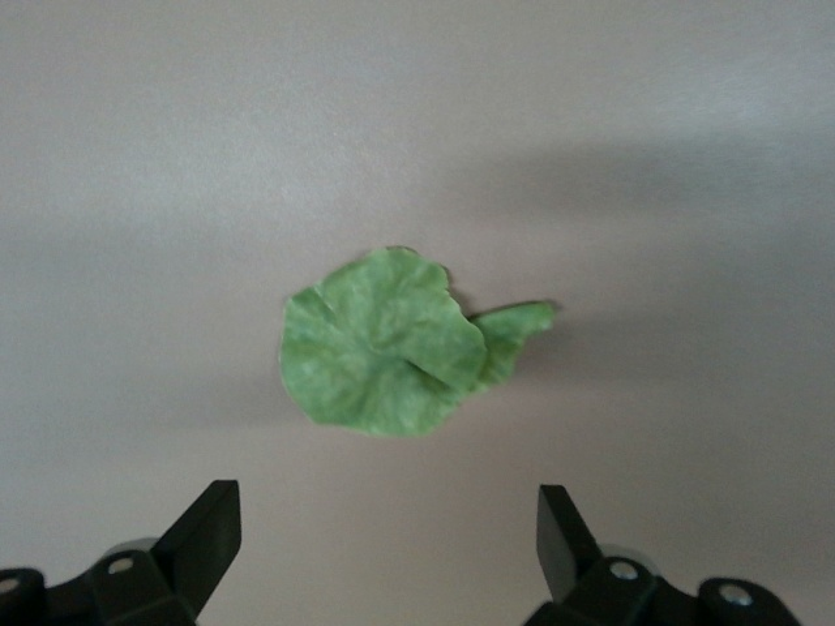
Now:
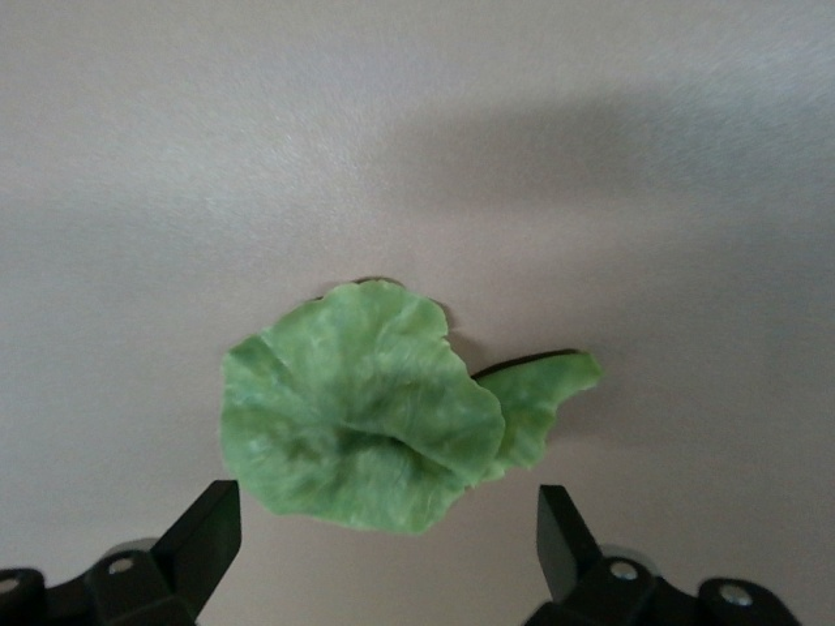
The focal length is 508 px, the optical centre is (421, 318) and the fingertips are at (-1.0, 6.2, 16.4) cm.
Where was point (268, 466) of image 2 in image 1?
[315, 381]
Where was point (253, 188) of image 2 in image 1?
[315, 182]
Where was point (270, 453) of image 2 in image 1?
[318, 372]
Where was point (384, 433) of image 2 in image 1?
[400, 357]
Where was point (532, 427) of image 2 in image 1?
[506, 353]
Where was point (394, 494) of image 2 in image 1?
[406, 406]
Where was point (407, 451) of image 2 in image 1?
[417, 371]
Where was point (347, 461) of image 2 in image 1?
[372, 379]
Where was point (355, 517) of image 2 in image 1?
[375, 426]
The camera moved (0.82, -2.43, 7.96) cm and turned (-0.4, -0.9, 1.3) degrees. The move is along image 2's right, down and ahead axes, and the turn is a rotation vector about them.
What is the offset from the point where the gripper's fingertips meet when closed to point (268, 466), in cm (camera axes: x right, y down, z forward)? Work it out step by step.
Match in image 1: (315, 381)
Lens distortion: small
Without the rotation = (315, 381) rotated by (0.4, 0.9, -1.3) degrees = (325, 379)
Disparity in y = 379 - 466 = -87 px
Pixels from centre = 379 - 318 = 61 px
Depth = (focal length * move down - pixels from centre * move ahead) / disparity = (508 * (-2.43) - 61 * 7.96) / (-87) = (-1234.44 - 485.56) / (-87) = -1720 / (-87) = 19.8 cm
Right of the camera = (x - centre x) * depth / focal length = (268 - 421) * 19.8 / 508 = -6.0 cm
Down from the camera = (y - centre y) * depth / focal length = (466 - 318) * 19.8 / 508 = 5.8 cm
From the fingertips = (right, down, depth) - fingertips = (-6.0, 5.8, 19.8) - (-1.0, 6.2, 16.4) = (-5.0, -0.4, 3.4) cm
Between the fingers? no
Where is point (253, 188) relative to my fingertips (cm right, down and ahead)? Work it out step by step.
Match in image 1: (315, 182)
Lens distortion: small
Without the rotation = (315, 182) rotated by (0.4, 0.9, -1.3) degrees = (320, 181)
Disparity in x = 320 - 253 = 67 px
Pixels from centre = 320 - 421 = -101 px
Depth = (focal length * move right - pixels from centre * move ahead) / disparity = (508 * 0.82 - (-101) * 7.96) / 67 = (416.56 - (-803.96)) / 67 = 1220.52 / 67 = 18.2 cm
Right of the camera = (x - centre x) * depth / focal length = (253 - 421) * 18.2 / 508 = -6.0 cm
Down from the camera = (y - centre y) * depth / focal length = (188 - 318) * 18.2 / 508 = -4.7 cm
From the fingertips = (right, down, depth) - fingertips = (-6.0, -4.7, 18.2) - (-1.0, 6.2, 16.4) = (-5.0, -10.9, 1.8) cm
Between the fingers? no
